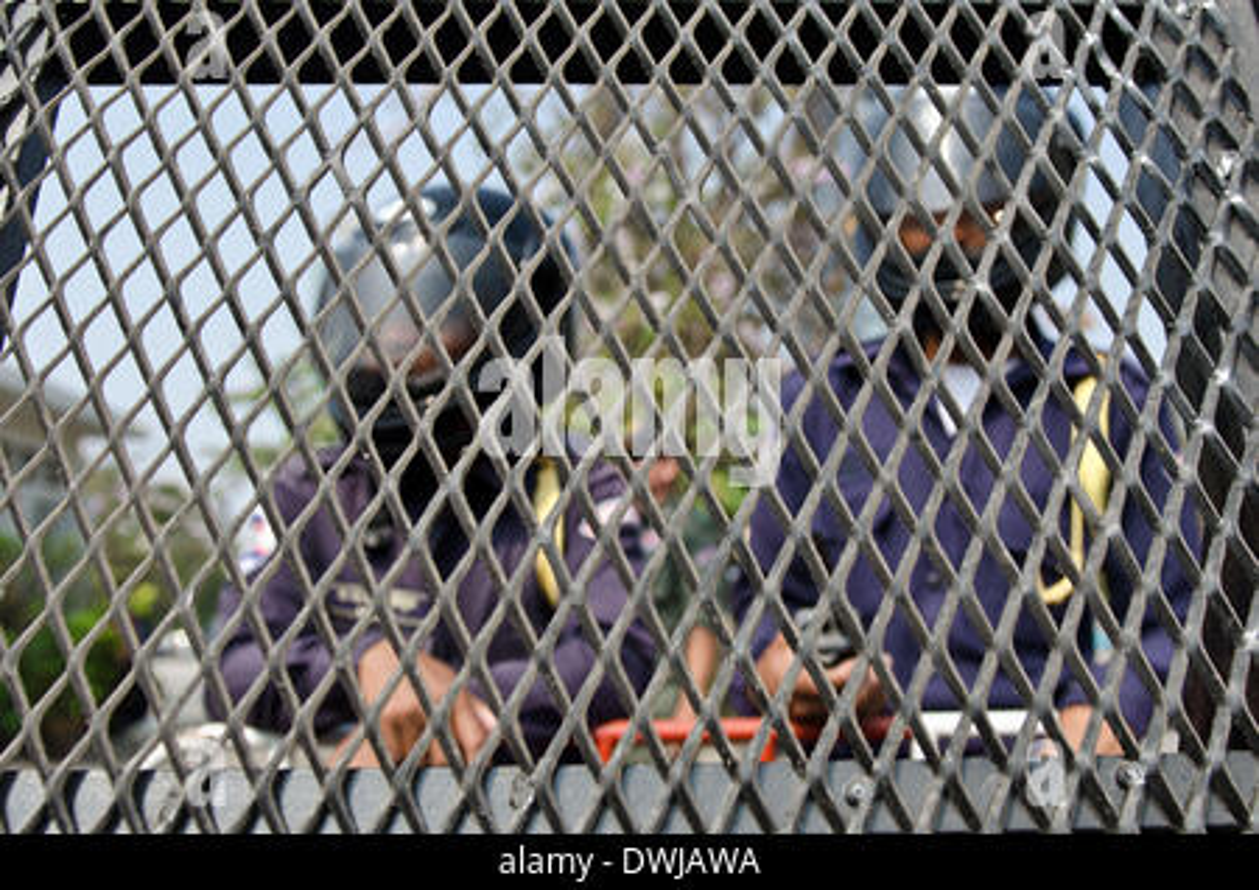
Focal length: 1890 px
In this picture, how far from the camera is the yellow object at column 1092, row 488?
A: 242 cm B: 588 cm C: 155 cm D: 377 cm
A
Tell me the distance from the camera to the navy blue uniform at column 994, row 569.
A: 978 cm B: 252 cm C: 497 cm D: 128 cm
B
How far is the yellow object at column 1092, row 488 to the navy blue uniform at column 994, row 569?
A: 3 cm B: 6 cm C: 10 cm D: 18 cm
D
Report the depth value at the spot at pixel column 1243, row 90.
A: 70 cm B: 113 cm C: 44 cm D: 183 cm
D
How much distance separates the camera from the spot at pixel column 692, row 404?
A: 325 cm B: 172 cm
B
From this vantage point, how far off is the spot at pixel column 1162, row 60?
A: 102 cm B: 334 cm C: 185 cm
C
Tell me the distance from the camera to the spot at pixel column 759, row 387.
A: 327 cm B: 171 cm C: 90 cm
B
what's the real distance the spot at pixel column 759, row 387 to the spot at pixel column 692, row 404
A: 12 cm B: 6 cm
B
